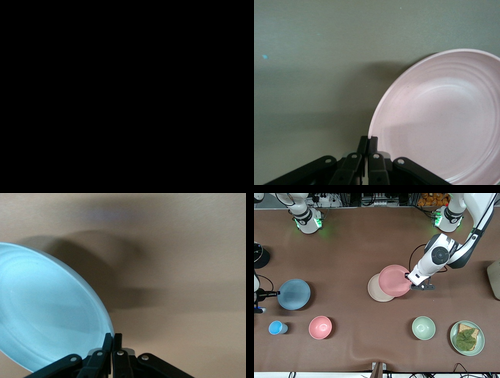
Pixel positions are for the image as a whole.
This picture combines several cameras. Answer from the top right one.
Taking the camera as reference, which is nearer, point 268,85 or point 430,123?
point 430,123

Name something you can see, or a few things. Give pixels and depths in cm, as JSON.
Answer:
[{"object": "pink plate", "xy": [438, 120], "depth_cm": 19.5}]

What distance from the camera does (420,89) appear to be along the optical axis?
182 millimetres

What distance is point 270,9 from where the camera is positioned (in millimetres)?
227

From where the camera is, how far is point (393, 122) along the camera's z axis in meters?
0.185

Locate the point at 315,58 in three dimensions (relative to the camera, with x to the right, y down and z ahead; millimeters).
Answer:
(-107, -60, 251)

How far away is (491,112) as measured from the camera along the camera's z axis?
0.194 m

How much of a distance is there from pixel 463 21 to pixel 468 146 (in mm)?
213

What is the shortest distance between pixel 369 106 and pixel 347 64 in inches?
3.36

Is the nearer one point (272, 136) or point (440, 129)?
point (440, 129)

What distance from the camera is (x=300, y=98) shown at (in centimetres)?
26.5

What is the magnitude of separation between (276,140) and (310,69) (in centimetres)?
15.2

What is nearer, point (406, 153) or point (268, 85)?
point (406, 153)

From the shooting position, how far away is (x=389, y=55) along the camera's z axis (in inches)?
10.40

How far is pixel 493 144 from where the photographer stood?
198 mm

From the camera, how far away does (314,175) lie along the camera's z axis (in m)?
0.097

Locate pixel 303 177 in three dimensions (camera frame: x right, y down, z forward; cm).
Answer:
(-4.6, 5.2, 9.2)

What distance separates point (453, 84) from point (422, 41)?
116mm
